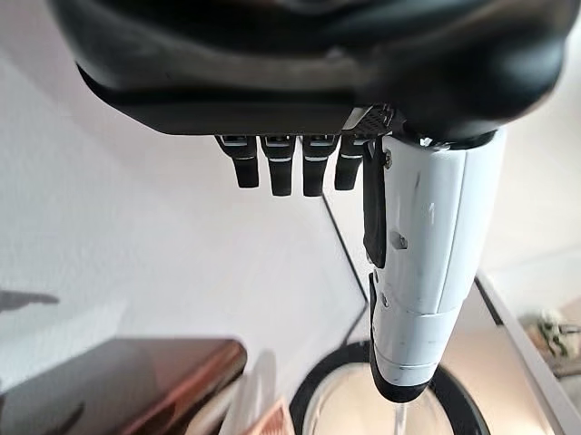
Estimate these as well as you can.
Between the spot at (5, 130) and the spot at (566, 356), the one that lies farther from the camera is the spot at (566, 356).
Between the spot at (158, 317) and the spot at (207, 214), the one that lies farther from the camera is the spot at (207, 214).
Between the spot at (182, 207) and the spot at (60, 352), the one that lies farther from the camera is the spot at (182, 207).
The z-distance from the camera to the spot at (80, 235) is 59.8cm.
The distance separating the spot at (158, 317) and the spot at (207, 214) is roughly 33.8cm.
